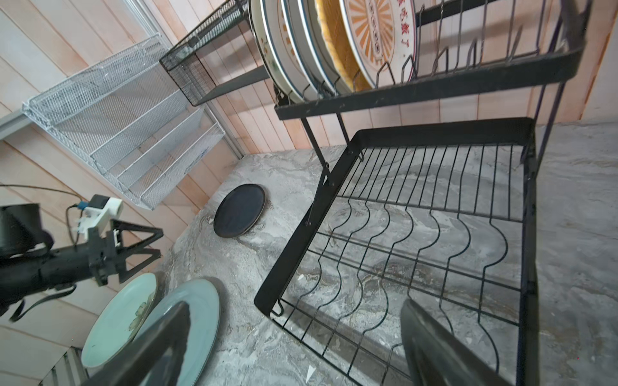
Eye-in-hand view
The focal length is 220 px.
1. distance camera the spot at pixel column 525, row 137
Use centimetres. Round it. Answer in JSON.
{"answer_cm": 33}
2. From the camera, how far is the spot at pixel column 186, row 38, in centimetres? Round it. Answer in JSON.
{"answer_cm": 47}
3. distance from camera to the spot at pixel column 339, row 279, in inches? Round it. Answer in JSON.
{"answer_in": 14}
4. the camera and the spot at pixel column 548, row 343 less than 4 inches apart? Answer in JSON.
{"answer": false}
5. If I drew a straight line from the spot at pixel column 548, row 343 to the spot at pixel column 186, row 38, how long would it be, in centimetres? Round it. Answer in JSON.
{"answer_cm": 72}
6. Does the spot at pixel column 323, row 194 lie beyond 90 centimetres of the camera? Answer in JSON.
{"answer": false}
